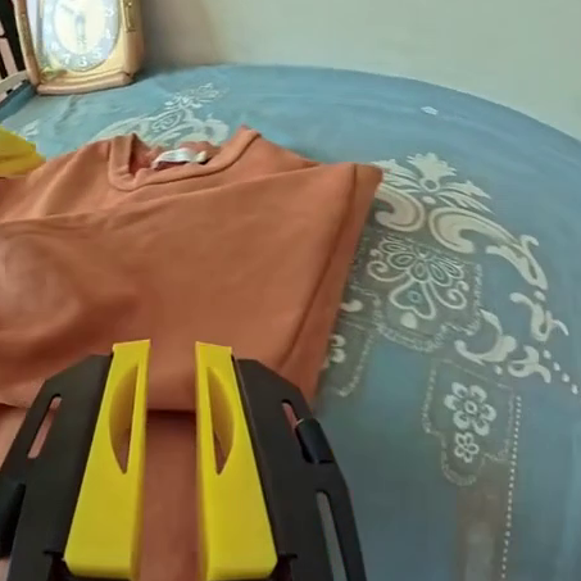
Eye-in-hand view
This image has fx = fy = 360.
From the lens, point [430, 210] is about 35.9 centimetres away.
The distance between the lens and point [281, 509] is 6.6 centimetres.
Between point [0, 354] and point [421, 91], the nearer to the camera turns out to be point [0, 354].
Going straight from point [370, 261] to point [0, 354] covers 30.6 centimetres.
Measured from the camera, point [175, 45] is 70.4 centimetres away.
